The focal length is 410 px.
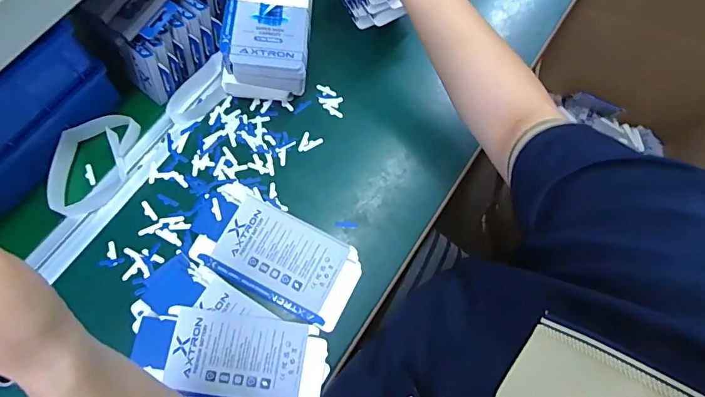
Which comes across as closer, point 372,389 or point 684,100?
point 372,389

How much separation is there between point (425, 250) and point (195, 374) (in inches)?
12.55

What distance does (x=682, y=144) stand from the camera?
1.127m

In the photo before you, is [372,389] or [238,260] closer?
[372,389]

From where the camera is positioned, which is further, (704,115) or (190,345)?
(704,115)

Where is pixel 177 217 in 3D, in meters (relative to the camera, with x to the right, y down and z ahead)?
(-0.197, 0.021, 0.457)

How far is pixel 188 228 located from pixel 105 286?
0.101 meters

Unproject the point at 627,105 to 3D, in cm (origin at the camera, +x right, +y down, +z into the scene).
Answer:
(79.3, -26.8, 117.1)

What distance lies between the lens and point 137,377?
0.276 meters

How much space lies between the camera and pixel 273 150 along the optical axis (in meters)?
0.487

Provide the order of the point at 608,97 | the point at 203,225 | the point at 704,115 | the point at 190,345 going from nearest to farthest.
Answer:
1. the point at 190,345
2. the point at 203,225
3. the point at 704,115
4. the point at 608,97

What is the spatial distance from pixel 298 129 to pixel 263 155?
54 mm

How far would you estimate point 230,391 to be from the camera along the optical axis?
0.402 meters

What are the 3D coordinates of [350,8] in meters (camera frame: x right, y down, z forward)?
(-0.002, -0.250, 0.535)

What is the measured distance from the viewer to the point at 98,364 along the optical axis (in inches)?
9.50

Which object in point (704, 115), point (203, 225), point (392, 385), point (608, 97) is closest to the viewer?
point (392, 385)

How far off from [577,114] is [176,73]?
1142 millimetres

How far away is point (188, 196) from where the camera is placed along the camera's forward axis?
46.5 centimetres

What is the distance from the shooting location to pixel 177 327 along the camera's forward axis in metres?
0.414

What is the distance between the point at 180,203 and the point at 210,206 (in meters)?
0.037

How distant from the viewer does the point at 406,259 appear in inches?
18.19

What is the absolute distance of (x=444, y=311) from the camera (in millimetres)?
324

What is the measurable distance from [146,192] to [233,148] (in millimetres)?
109
